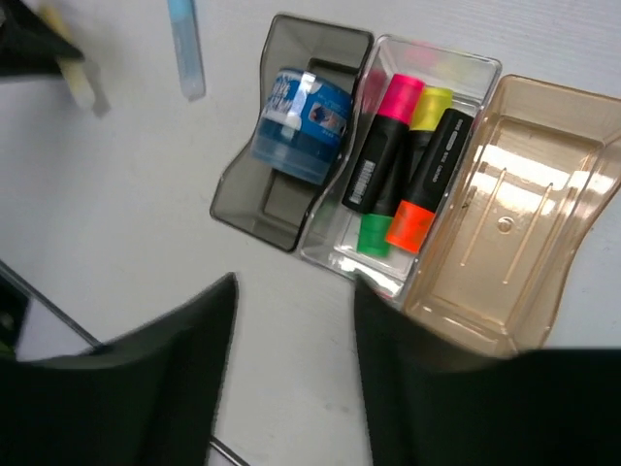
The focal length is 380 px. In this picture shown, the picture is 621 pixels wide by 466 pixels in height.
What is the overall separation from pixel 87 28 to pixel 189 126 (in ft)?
0.633

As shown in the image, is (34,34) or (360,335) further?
(34,34)

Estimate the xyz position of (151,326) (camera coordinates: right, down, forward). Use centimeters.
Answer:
(-3.9, 2.2, 9.3)

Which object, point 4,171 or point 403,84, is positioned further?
point 4,171

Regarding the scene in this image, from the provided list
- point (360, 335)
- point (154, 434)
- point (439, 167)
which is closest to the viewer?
point (154, 434)

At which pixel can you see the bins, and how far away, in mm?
(542, 106), 233 mm

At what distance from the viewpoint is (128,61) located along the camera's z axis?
1.349 feet

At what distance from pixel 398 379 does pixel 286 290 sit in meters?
0.282

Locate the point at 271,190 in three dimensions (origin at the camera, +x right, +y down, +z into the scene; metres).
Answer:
(-0.036, -0.044, 0.350)

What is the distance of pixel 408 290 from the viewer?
241 millimetres

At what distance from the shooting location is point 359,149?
294 millimetres

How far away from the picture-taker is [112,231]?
0.427 m

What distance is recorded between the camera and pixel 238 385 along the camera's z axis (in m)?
0.370

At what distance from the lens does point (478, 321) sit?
0.937 ft

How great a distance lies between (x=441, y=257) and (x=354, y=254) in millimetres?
70

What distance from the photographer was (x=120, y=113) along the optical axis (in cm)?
41.7

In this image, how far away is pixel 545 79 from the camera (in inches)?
10.47

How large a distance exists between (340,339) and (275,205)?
0.133 m
